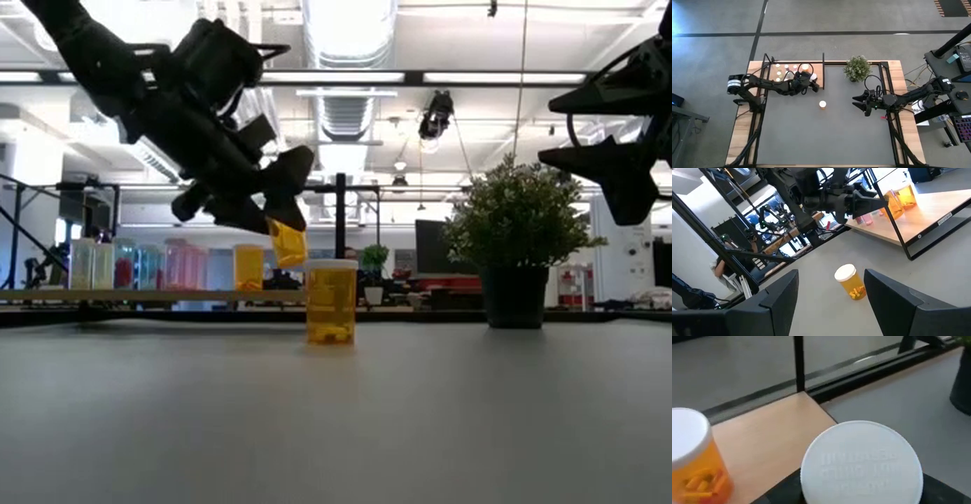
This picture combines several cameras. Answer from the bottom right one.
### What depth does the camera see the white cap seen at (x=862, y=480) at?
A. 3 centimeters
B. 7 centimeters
B

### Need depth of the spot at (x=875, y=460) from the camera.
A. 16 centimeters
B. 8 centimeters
B

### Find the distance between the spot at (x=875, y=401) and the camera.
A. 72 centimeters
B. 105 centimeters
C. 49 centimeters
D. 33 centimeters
D

